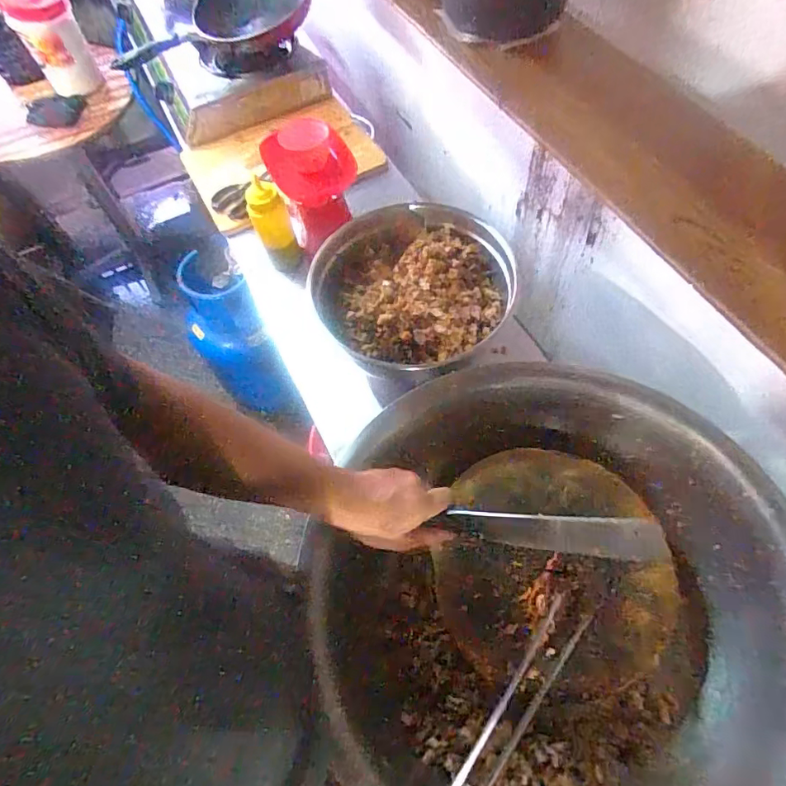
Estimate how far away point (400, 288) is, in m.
0.761
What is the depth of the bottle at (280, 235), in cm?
96.6
